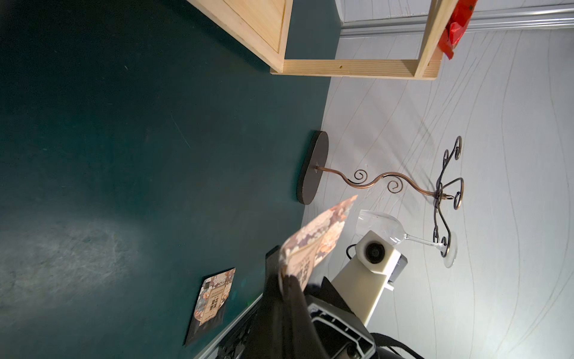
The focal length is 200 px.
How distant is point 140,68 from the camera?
167 millimetres

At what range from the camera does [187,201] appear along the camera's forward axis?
238 mm

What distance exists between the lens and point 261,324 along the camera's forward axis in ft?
0.222

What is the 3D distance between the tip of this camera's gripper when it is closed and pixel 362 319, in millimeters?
148

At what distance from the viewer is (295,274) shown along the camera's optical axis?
0.324ft

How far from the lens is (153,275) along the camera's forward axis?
21.7cm

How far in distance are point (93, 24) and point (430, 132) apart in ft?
2.266

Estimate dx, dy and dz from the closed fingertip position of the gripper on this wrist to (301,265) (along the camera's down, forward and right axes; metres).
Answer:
(-0.006, 0.008, 0.009)

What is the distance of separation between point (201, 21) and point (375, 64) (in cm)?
20.8

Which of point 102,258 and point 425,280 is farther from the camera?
point 425,280

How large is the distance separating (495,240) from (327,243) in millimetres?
648

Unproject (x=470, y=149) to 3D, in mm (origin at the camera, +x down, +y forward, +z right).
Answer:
(-58, 528, 490)

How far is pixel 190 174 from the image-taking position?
23.4 centimetres

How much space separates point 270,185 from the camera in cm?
41.5

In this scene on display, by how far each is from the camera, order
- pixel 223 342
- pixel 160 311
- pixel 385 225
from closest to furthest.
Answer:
1. pixel 160 311
2. pixel 223 342
3. pixel 385 225

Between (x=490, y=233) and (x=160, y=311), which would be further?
(x=490, y=233)

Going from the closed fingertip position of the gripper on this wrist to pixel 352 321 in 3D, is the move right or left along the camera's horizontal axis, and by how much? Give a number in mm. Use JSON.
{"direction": "right", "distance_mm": 59}

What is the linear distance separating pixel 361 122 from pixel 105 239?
2.125 feet

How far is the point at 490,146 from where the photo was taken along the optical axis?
20.11 inches

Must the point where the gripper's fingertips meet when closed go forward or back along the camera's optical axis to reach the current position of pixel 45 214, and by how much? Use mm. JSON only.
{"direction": "forward", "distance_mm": 40}

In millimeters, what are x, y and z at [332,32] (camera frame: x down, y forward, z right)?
(-371, 567, 138)

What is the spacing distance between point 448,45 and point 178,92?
276mm

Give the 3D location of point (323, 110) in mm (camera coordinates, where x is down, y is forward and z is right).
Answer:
(-181, 621, 121)

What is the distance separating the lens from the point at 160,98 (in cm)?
18.6

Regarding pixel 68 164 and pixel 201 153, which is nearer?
pixel 68 164

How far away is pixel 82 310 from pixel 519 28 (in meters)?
0.915

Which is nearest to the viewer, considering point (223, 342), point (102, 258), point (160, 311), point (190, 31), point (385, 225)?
point (102, 258)
